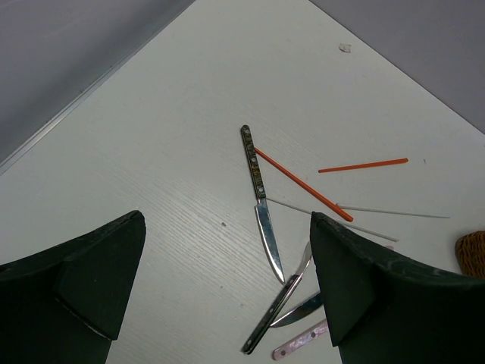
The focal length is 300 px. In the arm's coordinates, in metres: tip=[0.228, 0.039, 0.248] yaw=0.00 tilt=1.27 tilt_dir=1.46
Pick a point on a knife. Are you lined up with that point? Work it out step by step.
Knife: at (261, 210)
Where the gripper would land if lowered vertically: (170, 265)
Gap right in the image ≈ 0.119 m
Gap up in the image ≈ 0.079 m
Image right, in the arm's axes = (cos(yaw), sin(yaw)) = (cos(0.00), sin(0.00)) = (1.000, 0.000)
Image up, in the arm's axes = (-sin(yaw), cos(yaw)) = (0.000, 1.000)
Move = gap right × image right + gap up × image up = 0.119 × (1.000, 0.000) + 0.079 × (0.000, 1.000) = (0.119, 0.079) m
Goal = tip + move = (0.228, 0.039) + (0.119, 0.079) = (0.347, 0.118) m
Distance to move = √(0.119² + 0.079²) = 0.143 m
Lined up (within 0.02 m)? 0.143 ≥ 0.02, so no
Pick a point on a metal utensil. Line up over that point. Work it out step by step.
Metal utensil: at (289, 288)
Where the gripper would land if lowered vertically: (170, 265)
Gap right in the image ≈ 0.157 m
Gap up in the image ≈ -0.025 m
Image right, in the arm's axes = (cos(yaw), sin(yaw)) = (cos(0.00), sin(0.00)) = (1.000, 0.000)
Image up, in the arm's axes = (-sin(yaw), cos(yaw)) = (0.000, 1.000)
Move = gap right × image right + gap up × image up = 0.157 × (1.000, 0.000) + (-0.025) × (0.000, 1.000) = (0.157, -0.025) m
Goal = tip + move = (0.228, 0.039) + (0.157, -0.025) = (0.385, 0.014) m
Distance to move = √(0.157² + (-0.025)²) = 0.159 m
Lined up already (within 0.02 m)? 0.159 ≥ 0.02, so no
